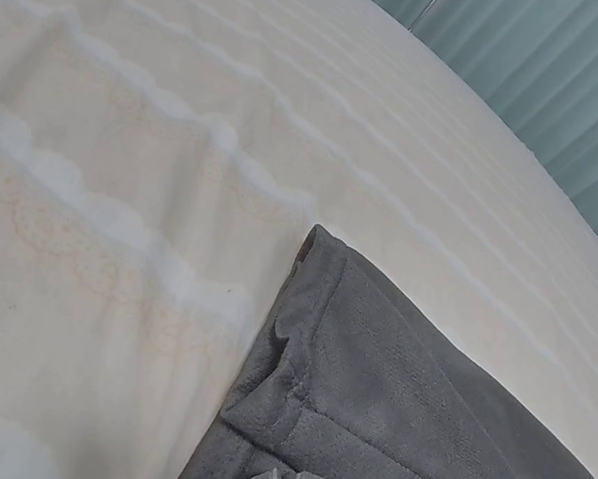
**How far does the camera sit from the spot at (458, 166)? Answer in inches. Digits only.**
15.8

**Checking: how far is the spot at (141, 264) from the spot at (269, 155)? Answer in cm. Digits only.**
10.4

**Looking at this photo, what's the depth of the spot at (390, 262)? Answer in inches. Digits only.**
7.9

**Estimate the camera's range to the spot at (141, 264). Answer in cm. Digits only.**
11.7

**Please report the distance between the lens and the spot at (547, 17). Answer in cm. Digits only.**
117.8

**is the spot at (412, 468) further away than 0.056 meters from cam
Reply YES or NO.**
YES.

